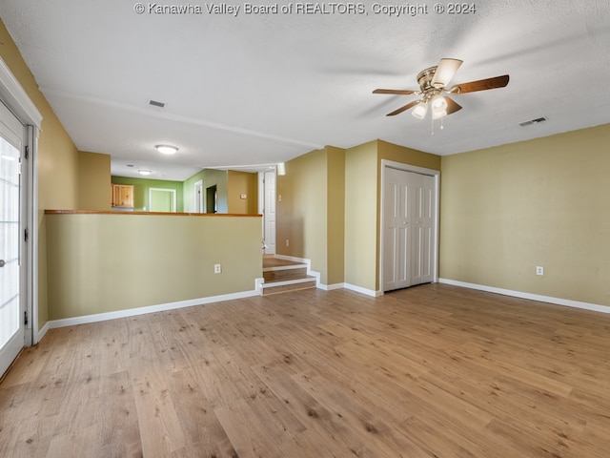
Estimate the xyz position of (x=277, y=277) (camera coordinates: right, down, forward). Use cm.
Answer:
(-46, 81, 450)

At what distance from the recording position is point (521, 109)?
9.66 feet

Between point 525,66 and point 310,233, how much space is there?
3419 millimetres

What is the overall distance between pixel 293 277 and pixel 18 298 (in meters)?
3.22

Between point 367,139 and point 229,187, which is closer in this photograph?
point 367,139

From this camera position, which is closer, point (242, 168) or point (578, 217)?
point (578, 217)

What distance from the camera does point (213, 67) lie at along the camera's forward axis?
219 cm

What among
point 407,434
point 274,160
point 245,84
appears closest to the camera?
point 407,434

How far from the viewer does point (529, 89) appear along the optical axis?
2.50 m

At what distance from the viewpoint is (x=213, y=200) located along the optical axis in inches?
300

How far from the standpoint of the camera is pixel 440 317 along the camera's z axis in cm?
321

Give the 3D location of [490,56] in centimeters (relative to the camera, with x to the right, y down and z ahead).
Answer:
(138, -128, 200)

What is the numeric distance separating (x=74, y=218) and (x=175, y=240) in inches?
41.4

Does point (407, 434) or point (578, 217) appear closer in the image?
point (407, 434)

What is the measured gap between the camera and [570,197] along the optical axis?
12.0ft

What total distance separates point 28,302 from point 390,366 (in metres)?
3.15

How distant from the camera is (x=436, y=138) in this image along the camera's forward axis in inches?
159

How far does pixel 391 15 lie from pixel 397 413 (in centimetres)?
239

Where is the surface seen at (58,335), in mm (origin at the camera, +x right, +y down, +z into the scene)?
(-2445, 1055, 2660)

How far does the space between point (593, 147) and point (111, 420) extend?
5613 mm

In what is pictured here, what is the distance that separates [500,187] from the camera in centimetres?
431

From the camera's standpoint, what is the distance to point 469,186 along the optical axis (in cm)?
468

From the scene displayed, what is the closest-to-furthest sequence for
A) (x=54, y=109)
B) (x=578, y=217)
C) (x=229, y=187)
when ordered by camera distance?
(x=54, y=109)
(x=578, y=217)
(x=229, y=187)
